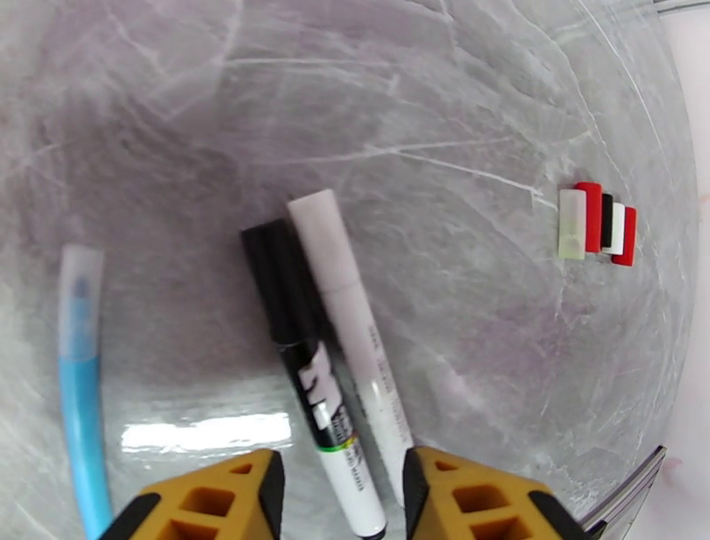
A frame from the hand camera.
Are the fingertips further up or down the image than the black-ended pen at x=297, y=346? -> The fingertips are further down in the image.
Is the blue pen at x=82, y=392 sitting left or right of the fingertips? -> Left, judging by the image.
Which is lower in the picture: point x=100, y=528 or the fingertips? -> In the picture, point x=100, y=528 appears lower than the fingertips.
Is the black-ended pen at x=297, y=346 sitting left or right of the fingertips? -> Left, judging by the image.
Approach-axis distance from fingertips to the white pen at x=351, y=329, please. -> 4.3cm forward.
